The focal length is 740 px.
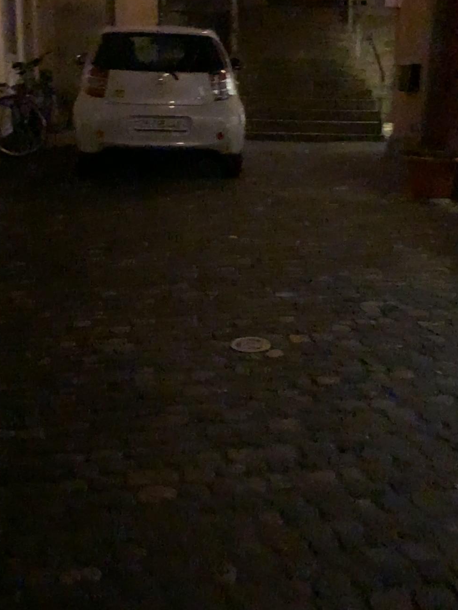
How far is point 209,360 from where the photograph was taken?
3266mm

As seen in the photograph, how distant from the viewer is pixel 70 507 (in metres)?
2.26

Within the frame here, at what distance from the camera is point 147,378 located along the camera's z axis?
3114mm

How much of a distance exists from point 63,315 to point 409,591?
2.41m

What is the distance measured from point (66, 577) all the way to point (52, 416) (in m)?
0.91

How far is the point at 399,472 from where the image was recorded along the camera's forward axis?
94.4 inches

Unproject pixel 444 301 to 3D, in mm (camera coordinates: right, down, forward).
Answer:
(1153, -18, 3923)

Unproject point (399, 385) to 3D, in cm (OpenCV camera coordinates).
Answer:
(69, 33, 300)

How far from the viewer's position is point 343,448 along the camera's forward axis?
2553mm

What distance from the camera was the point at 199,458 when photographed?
2517mm

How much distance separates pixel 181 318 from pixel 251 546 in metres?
1.79

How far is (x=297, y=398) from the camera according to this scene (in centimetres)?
291

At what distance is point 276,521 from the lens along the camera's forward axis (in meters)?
2.18

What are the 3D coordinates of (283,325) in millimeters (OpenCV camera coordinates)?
(267, 102, 3621)

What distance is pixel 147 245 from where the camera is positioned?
16.3ft
